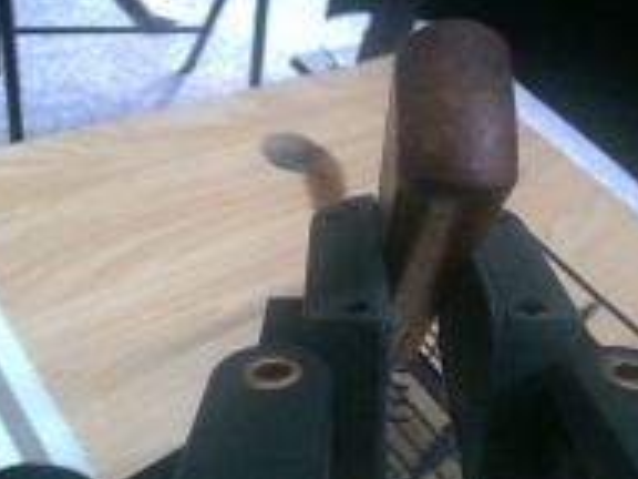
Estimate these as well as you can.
Q1. Is the camera more than 0.2 m away from the spot at pixel column 466, row 204? (Y/N)
A1. N

Q2. For this image, determine the depth of the spot at pixel column 569, row 184.
A2. About 0.640 m

Q3. Which is closer to the camera if you compare the spot at pixel column 559, row 174 and the spot at pixel column 510, row 424?
A3. The spot at pixel column 510, row 424

